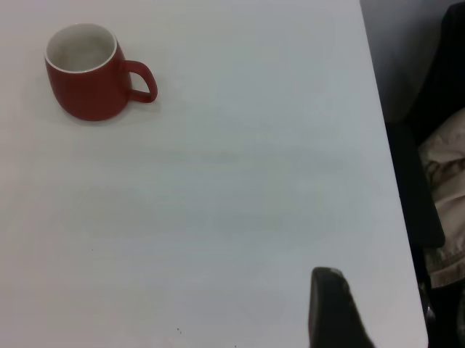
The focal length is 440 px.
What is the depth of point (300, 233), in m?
0.511
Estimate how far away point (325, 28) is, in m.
0.675
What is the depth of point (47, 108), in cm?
57.2
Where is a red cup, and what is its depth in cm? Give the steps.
Position in the image: (86, 72)
Edge pixels: (80, 24), (115, 115)
Size in the image = sqrt((115 - 80)^2 + (115 - 24)^2) = 97 px
Actual size: about 11.5 cm
Distance from the camera = focal length * actual size / size in the image = 440 * 11.5 / 97 = 52.2 cm
